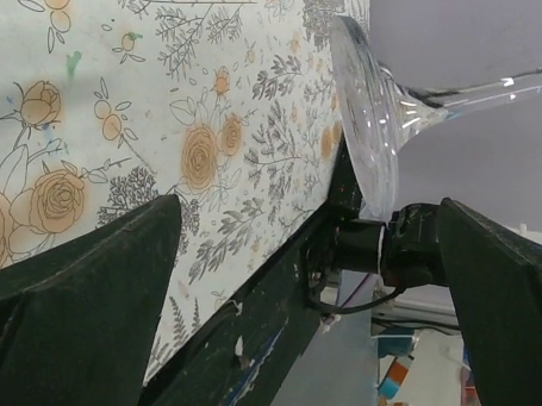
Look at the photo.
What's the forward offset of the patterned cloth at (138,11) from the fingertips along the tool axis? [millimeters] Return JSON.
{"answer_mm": 119}
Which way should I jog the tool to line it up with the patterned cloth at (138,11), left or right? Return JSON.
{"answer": "left"}
